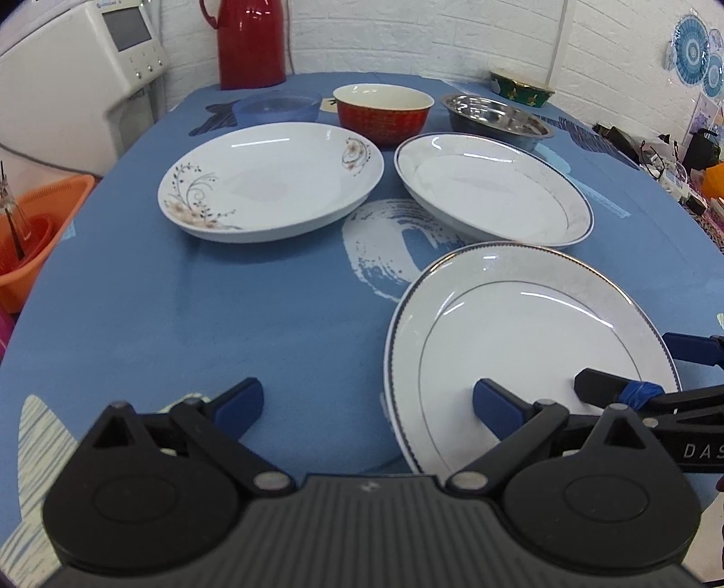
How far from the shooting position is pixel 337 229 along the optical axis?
23.3cm

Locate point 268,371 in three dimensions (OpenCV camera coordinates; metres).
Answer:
(-0.052, 0.035, 0.158)

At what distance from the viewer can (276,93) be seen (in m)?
0.345

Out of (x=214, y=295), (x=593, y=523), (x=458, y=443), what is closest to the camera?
(x=593, y=523)

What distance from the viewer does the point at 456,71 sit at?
0.659 meters

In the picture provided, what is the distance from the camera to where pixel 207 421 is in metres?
0.079

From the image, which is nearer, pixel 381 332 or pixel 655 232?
pixel 381 332

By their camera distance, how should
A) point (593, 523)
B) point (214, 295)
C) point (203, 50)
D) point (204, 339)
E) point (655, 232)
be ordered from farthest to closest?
point (203, 50) → point (655, 232) → point (214, 295) → point (204, 339) → point (593, 523)

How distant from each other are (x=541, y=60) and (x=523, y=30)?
0.102m

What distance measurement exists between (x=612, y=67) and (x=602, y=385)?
107.6 cm

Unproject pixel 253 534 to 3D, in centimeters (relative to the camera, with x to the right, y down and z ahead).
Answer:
(-2.0, 3.8, 4.3)

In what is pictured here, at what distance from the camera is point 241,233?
181mm

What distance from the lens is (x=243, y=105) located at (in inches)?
12.52

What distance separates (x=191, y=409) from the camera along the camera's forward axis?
8.4 cm

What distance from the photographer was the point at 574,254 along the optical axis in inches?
9.50

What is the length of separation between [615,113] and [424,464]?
3.951ft

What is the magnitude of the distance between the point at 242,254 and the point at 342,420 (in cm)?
12.9

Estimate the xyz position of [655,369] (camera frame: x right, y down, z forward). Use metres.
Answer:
(0.169, 0.041, 0.146)

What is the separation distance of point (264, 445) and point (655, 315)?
0.293 m

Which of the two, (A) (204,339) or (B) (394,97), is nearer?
(A) (204,339)

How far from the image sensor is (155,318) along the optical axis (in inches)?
6.74

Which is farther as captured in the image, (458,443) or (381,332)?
(381,332)

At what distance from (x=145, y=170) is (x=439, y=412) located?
0.376 m
